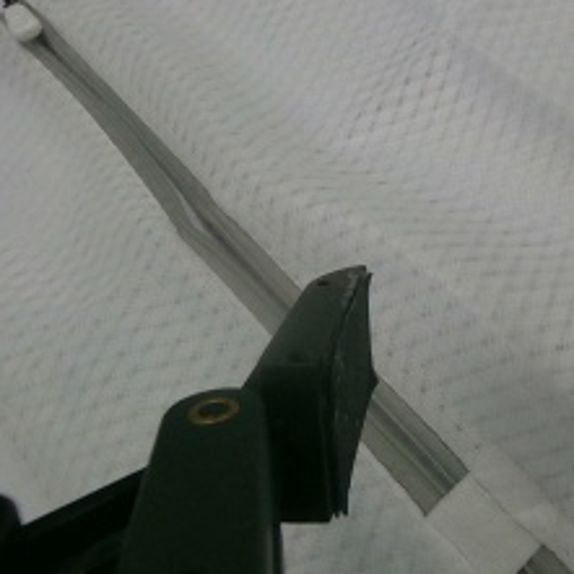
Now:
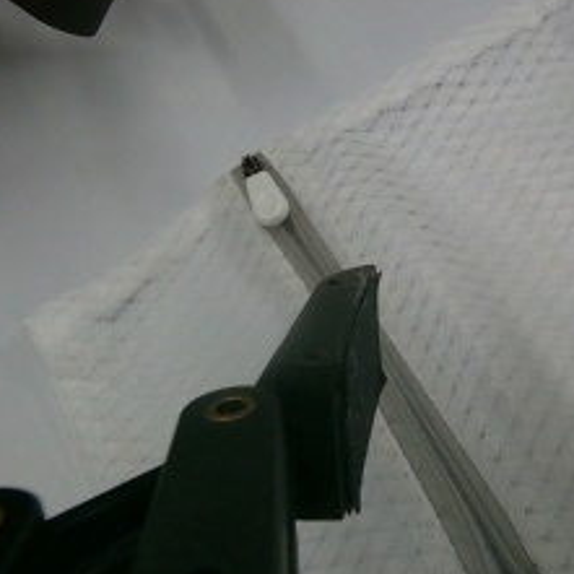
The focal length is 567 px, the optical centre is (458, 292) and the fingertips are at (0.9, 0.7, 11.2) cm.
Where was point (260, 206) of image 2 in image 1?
[15, 25]
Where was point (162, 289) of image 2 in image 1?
out of view
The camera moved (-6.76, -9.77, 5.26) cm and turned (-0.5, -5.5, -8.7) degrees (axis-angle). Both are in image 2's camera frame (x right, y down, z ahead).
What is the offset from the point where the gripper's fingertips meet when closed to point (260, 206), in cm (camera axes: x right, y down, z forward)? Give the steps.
Same point in image 1: (15, 25)
Lens distortion: small
Corrected for the turn = (15, 25) rotated by (0.5, 5.5, 8.7) degrees = (137, -20)
Parallax in y = -20 - 206 = -226 px
Pixels from centre = -20 - 292 = -312 px
Depth = (focal length * move down - pixels from centre * move ahead) / parallax = (567 * (-9.77) - (-312) * 5.26) / (-226) = (-5539.59 - (-1641.12)) / (-226) = -3898.47 / (-226) = 17.2 cm
Right of the camera = (x - centre x) * depth / focal length = (260 - 458) * 17.2 / 567 = -6.0 cm
Down from the camera = (y - centre y) * depth / focal length = (206 - 292) * 17.2 / 567 = -2.6 cm
Offset = (right, down, depth) - fingertips = (-6.0, -2.6, 17.2) - (0.9, 0.7, 11.2) = (-6.9, -3.3, 6.0) cm
Between the fingers? no
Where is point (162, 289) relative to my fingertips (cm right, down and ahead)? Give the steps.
Same point in image 1: out of view, so can't triangulate
Estimated depth: about 17.6 cm
Right of the camera = (x - centre x) * depth / focal length = (162 - 458) * 17.6 / 567 = -9.2 cm
Down from the camera = (y - centre y) * depth / focal length = (289 - 292) * 17.6 / 567 = -0.1 cm
Offset = (right, down, depth) - fingertips = (-9.2, -0.1, 17.6) - (0.9, 0.7, 11.2) = (-10.1, -0.8, 6.4) cm
Between the fingers? no
